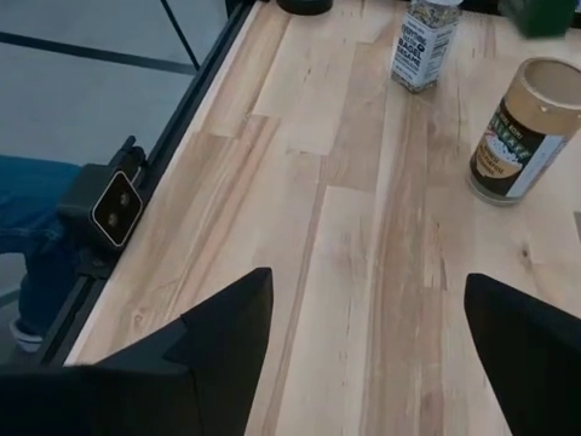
Say the move that gets the fingers lined up with the white label at (423, 42).

75 millimetres to the right, 83 millimetres up

Quick check: fingertips to the white label at (423, 42), along the approach axis, how far?

318 millimetres

